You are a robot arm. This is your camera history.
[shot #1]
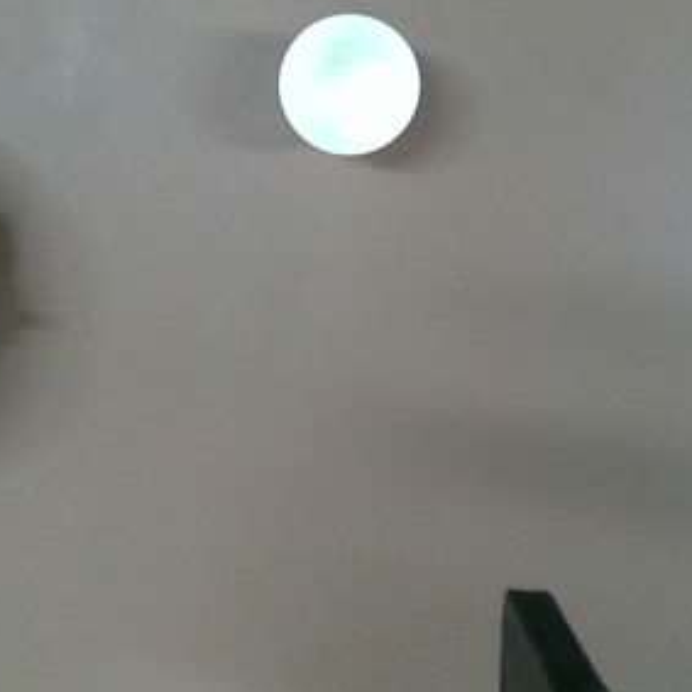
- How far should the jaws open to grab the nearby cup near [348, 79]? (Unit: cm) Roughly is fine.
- 8 cm
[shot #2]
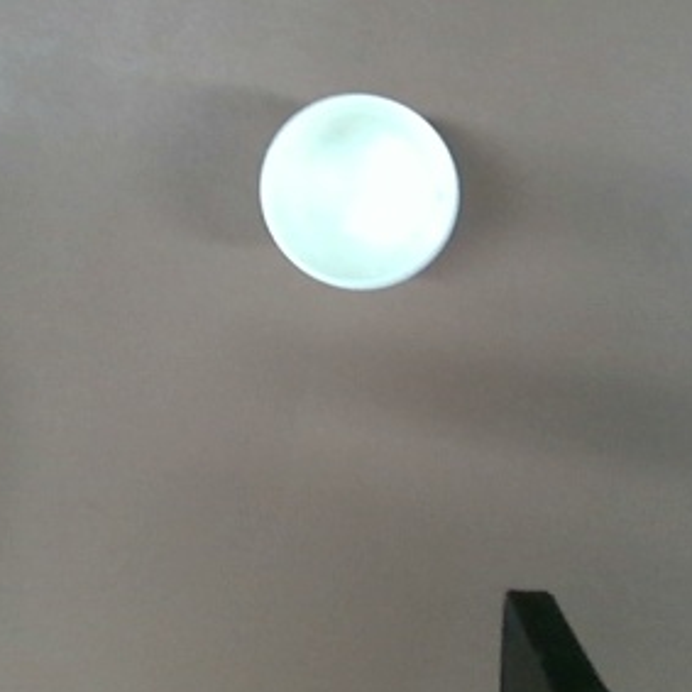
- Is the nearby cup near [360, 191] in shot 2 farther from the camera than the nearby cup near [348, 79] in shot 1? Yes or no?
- no
